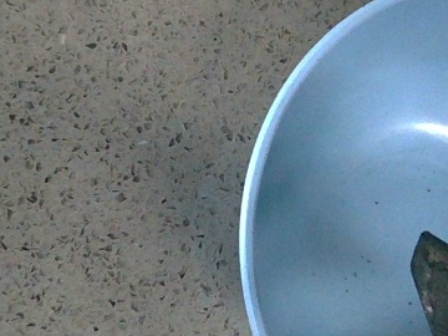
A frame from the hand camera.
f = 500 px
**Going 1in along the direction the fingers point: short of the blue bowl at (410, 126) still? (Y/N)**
Y.

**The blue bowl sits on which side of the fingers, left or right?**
Right!

